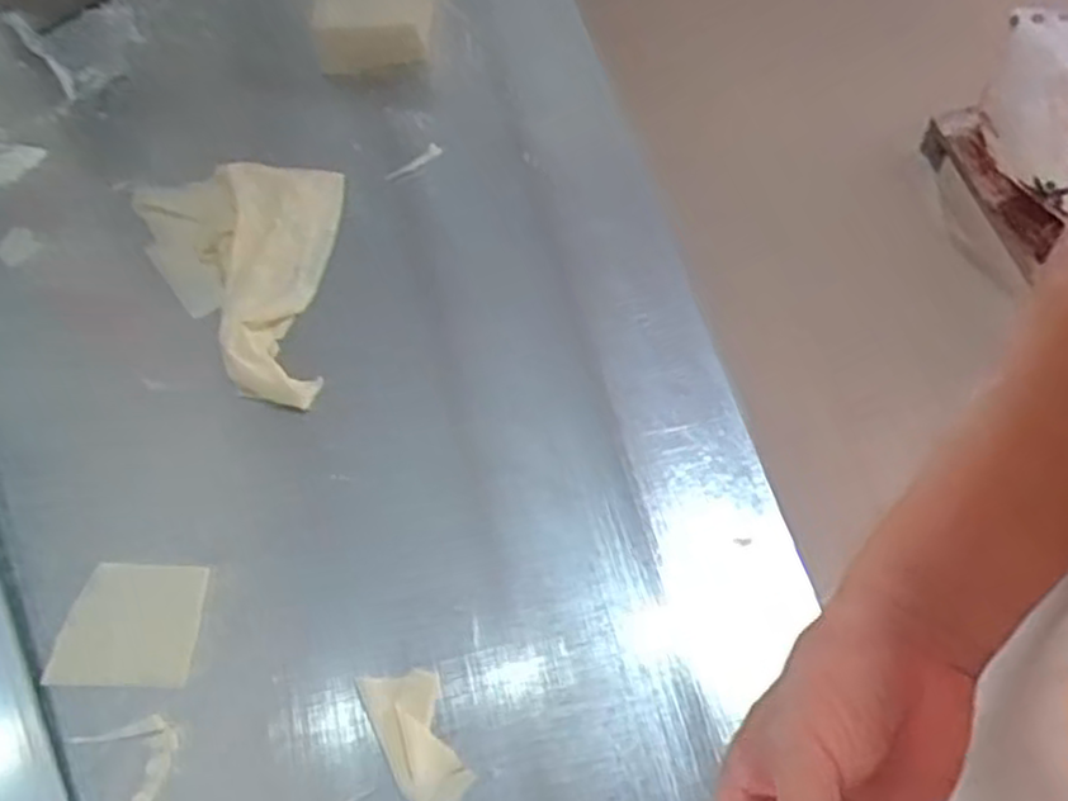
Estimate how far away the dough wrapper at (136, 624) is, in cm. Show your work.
Endpoints: (42, 683), (209, 568)
Physical size ≈ 12.5 cm
Size in pixels = sqrt((209 - 42)^2 + (683 - 568)^2) = 203 px
Focal length ≈ 960 px
Distance from the camera = focal length * physical size / size in pixels = 960 * 12.5 / 203 = 59.1 cm
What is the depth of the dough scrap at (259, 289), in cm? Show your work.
Endpoints: (244, 161), (245, 396)
Physical size ≈ 17.2 cm
Size in pixels = sqrt((245 - 244)^2 + (396 - 161)^2) = 235 px
Distance from the camera = focal length * physical size / size in pixels = 960 * 17.2 / 235 = 70.3 cm
